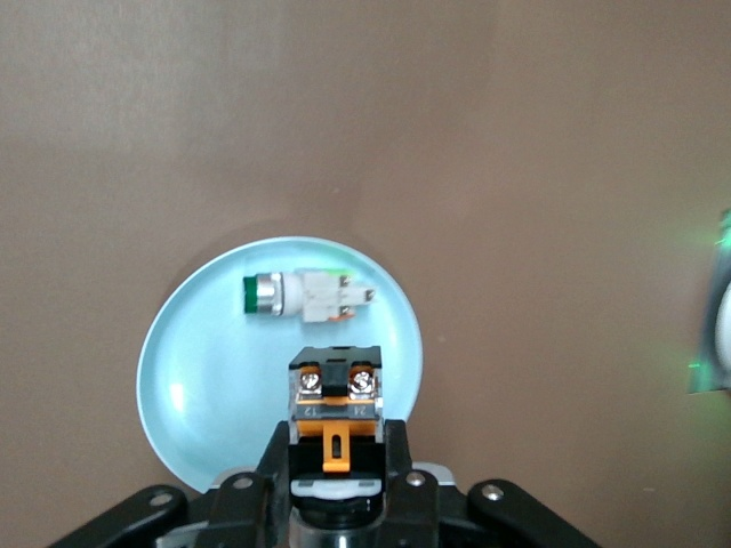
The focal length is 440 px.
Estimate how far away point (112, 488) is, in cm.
27.6
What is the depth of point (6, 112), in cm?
22.9
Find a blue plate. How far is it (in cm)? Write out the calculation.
Position in the image: (194, 378)
Opposite edges: (136, 399), (408, 302)
Size in pixels = sqrt((408 - 136)**2 + (399 - 302)**2) = 289 px
True size ~ 18.0 cm
Distance from the camera = focal length * true size / size in pixels = 440 * 18.0 / 289 = 27.4 cm
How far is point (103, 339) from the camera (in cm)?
26.1
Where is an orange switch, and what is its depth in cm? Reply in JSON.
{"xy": [336, 402], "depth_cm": 13.9}
